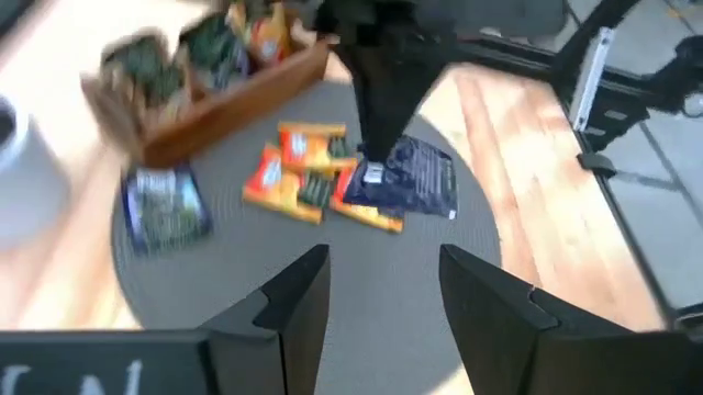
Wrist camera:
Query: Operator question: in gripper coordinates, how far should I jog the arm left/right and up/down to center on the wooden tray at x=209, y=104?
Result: left by 14.0 cm and up by 2.8 cm
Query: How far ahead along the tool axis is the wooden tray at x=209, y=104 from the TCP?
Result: 22.8 cm
